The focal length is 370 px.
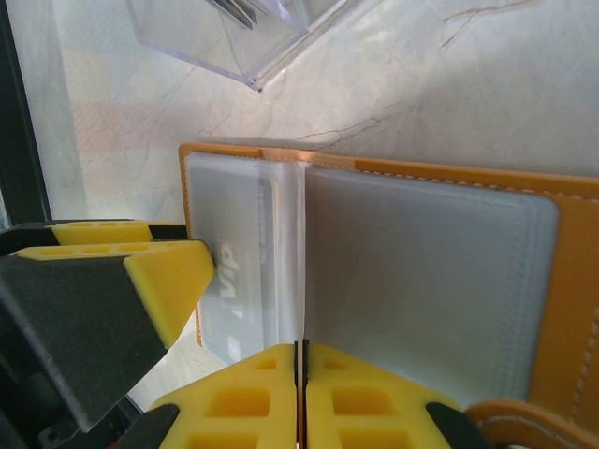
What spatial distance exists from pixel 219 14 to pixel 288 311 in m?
0.111

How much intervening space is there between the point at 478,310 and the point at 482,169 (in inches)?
1.21

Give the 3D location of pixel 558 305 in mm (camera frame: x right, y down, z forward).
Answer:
(51, 15, 71)

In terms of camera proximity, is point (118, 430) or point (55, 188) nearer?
point (118, 430)

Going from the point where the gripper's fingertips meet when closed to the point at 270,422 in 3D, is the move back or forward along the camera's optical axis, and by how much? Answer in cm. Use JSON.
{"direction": "back", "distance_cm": 3.4}

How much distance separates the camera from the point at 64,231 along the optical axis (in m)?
0.161

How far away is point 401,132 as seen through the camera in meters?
0.093

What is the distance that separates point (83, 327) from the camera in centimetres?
11.3

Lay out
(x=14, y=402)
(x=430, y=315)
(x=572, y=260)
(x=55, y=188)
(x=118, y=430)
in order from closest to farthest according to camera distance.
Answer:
(x=572, y=260) → (x=430, y=315) → (x=14, y=402) → (x=118, y=430) → (x=55, y=188)

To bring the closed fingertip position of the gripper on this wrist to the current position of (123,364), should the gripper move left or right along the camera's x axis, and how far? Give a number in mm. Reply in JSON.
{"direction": "left", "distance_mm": 58}

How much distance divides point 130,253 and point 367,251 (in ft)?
0.264

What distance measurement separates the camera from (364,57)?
9.6 cm

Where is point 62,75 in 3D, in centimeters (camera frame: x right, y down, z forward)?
(-19.0, -12.3, 29.7)

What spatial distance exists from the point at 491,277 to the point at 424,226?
18mm

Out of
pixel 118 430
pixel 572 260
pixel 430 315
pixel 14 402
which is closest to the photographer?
pixel 572 260

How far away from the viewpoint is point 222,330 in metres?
0.161

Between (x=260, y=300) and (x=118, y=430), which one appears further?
(x=118, y=430)

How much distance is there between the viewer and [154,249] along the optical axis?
0.132 metres

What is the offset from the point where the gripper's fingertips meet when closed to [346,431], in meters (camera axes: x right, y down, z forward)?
(0.007, -0.003, -0.036)

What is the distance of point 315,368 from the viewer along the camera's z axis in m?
0.076

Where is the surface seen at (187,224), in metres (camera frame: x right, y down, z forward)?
(-0.051, -0.001, 0.173)

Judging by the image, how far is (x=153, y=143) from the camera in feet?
0.656

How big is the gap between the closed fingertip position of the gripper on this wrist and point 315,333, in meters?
0.032

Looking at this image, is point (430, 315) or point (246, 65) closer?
point (430, 315)

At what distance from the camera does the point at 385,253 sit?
9.6 centimetres

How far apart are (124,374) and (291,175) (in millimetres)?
86
